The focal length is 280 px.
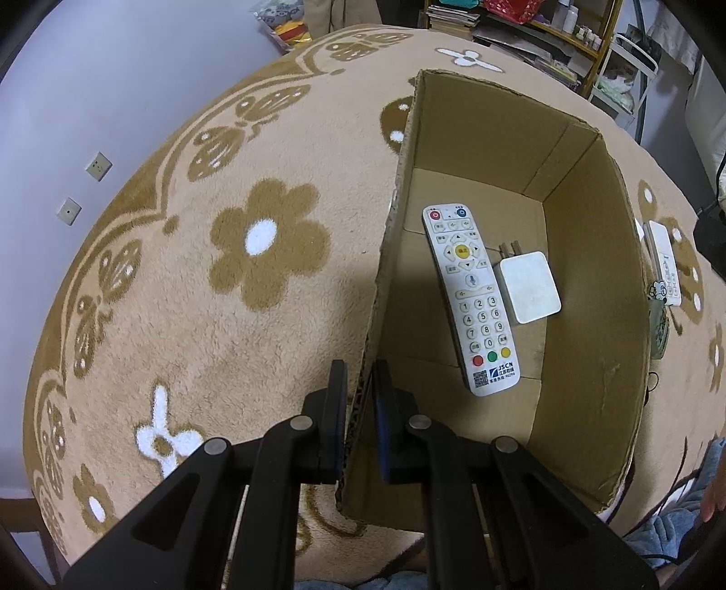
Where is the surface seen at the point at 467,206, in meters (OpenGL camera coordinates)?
(0.092, 0.077, -0.217)

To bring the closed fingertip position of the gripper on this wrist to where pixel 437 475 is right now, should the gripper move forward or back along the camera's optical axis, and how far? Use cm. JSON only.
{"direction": "back", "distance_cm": 7.4}

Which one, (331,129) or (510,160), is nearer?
(510,160)

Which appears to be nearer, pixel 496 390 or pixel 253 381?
pixel 496 390

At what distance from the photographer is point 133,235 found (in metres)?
0.250

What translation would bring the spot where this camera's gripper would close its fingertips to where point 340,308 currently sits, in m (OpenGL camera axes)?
(-0.013, 0.026, -0.071)

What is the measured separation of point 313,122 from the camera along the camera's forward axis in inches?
10.31

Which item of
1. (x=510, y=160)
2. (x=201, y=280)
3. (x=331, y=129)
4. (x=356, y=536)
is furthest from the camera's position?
(x=331, y=129)

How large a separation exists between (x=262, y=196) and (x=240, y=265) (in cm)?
7.0

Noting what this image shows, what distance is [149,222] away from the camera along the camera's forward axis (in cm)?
25.2

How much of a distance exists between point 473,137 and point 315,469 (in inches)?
8.81

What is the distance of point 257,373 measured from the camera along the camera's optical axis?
0.192 meters

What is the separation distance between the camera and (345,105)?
267 mm

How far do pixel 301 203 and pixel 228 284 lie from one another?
92mm

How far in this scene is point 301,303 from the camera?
8.06 inches

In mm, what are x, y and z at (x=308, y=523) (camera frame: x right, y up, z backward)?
(-39, -174, -160)

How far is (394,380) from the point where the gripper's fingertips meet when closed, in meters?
0.063

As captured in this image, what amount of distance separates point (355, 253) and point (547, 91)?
1.365 feet

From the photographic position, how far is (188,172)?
0.268 metres

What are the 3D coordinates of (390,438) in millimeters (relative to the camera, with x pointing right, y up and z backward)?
(9, -41, -73)

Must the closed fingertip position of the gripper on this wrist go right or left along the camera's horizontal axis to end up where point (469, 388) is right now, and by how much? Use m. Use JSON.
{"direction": "right", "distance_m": 0.074}

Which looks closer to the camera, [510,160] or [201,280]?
[510,160]

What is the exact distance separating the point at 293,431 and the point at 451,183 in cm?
22.9

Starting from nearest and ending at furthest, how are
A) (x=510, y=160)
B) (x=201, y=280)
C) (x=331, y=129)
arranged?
(x=510, y=160)
(x=201, y=280)
(x=331, y=129)

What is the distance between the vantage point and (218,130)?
11.35 inches

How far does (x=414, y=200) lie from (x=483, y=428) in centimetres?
18.6

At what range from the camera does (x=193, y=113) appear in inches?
12.62
